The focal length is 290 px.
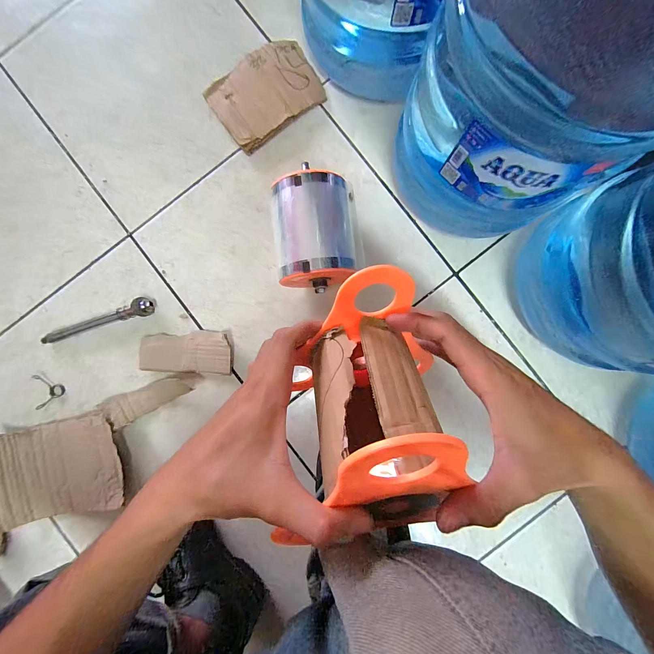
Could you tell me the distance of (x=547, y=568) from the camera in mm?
491

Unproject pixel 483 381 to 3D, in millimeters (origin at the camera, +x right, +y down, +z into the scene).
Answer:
(101, 36, 189)

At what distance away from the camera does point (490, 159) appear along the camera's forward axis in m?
0.298

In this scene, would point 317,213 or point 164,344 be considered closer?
point 317,213

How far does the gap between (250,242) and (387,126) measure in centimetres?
30.9

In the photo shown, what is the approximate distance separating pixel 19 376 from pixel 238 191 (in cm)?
49.2

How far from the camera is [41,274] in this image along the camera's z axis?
0.521m

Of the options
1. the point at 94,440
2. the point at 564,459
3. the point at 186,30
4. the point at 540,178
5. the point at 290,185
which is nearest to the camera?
the point at 564,459

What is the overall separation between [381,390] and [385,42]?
0.547 meters

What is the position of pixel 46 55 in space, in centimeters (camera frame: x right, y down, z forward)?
(-50.9, -49.3, 53.1)

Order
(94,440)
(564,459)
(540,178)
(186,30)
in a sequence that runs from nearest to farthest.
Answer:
(564,459)
(540,178)
(94,440)
(186,30)

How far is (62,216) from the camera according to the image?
51.3 centimetres

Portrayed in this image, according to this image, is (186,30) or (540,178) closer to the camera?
(540,178)

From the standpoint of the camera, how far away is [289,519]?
156 millimetres

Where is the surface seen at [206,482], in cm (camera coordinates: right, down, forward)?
(-7.0, 9.1, 17.2)

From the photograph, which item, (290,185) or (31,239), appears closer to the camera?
(290,185)

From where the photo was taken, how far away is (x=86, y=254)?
0.512 meters

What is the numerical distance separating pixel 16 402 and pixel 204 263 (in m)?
0.404

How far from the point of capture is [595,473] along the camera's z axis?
0.184 meters

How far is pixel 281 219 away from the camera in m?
0.416

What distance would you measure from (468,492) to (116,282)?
1.920 ft

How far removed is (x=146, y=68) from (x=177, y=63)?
0.173 feet

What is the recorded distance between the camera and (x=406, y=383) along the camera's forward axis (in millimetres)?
199
